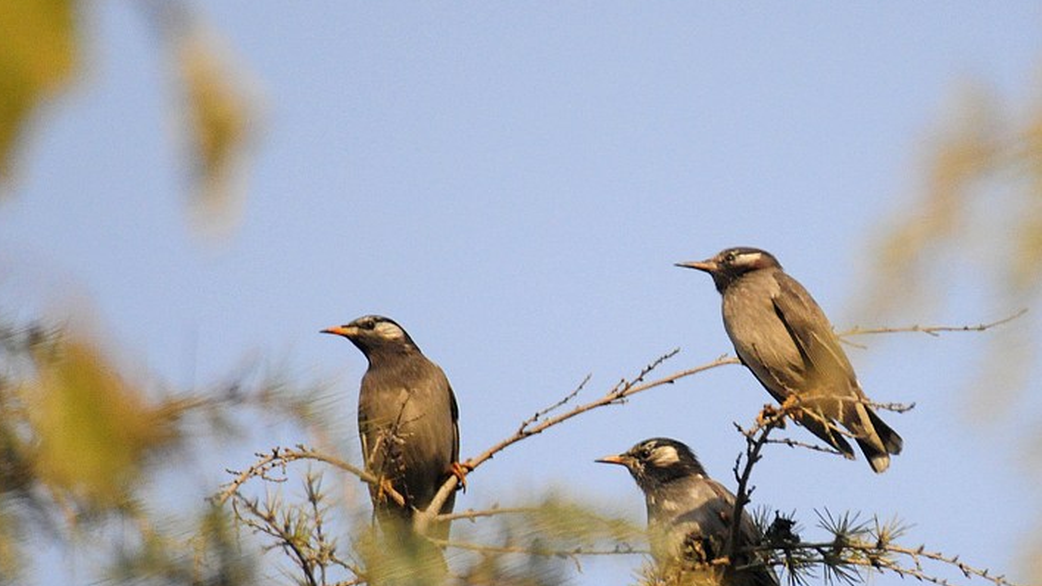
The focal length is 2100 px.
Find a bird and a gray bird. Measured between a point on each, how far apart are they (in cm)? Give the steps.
Bird: at (405, 424), depth ~ 164.8 cm
Gray bird: at (707, 557), depth ~ 142.9 cm
Offset in the image plane ~ 22.9 cm
Depth offset = 164.8 - 142.9 = 21.9 cm
Distance = sqrt(offset in the image plane**2 + depth offset**2) = sqrt(22.9**2 + 21.9**2) = 31.7 cm
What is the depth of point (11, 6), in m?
0.71
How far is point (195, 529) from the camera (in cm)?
91.8
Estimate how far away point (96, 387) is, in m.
0.73
